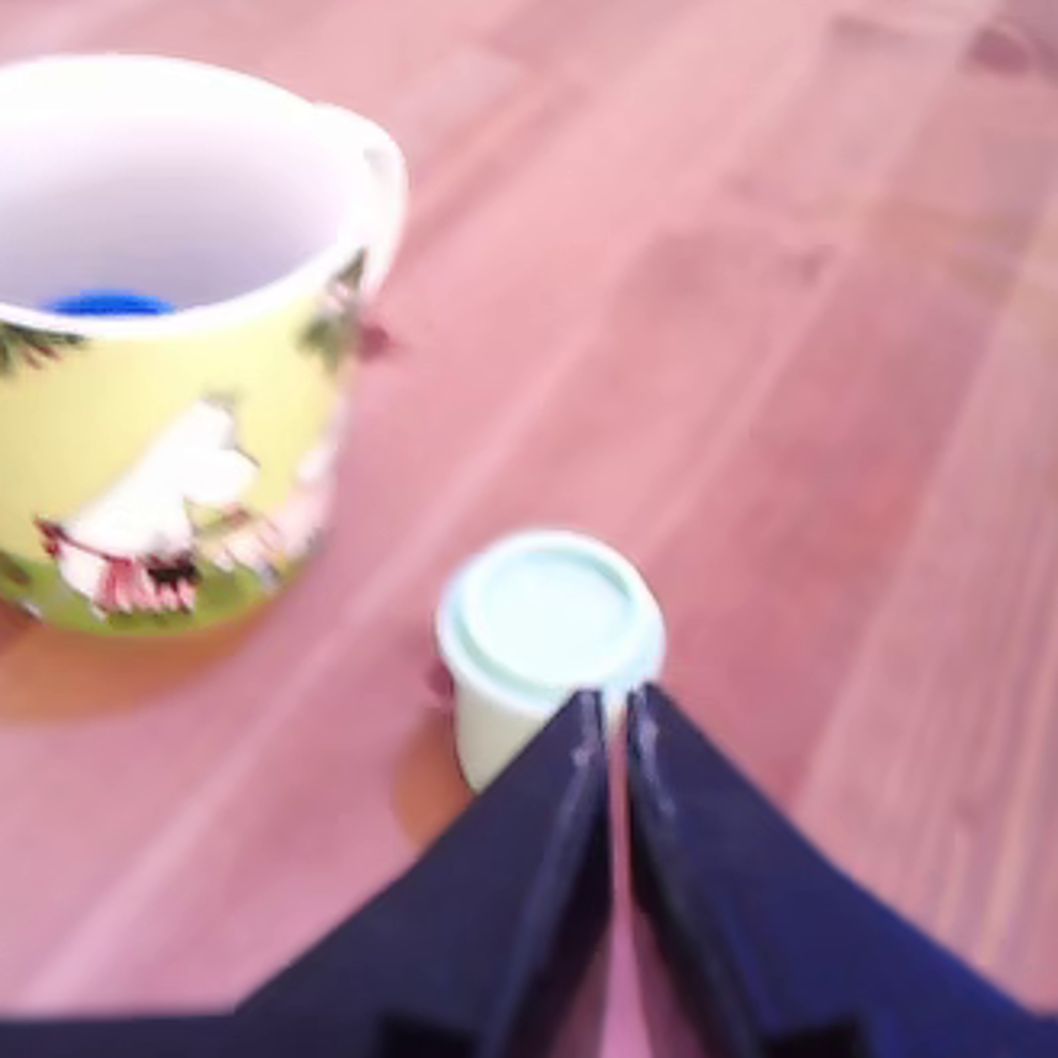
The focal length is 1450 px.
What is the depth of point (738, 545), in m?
0.309
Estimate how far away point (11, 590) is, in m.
0.268
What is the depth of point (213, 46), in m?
0.444
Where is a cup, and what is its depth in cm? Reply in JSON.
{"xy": [133, 455], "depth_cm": 23.4}
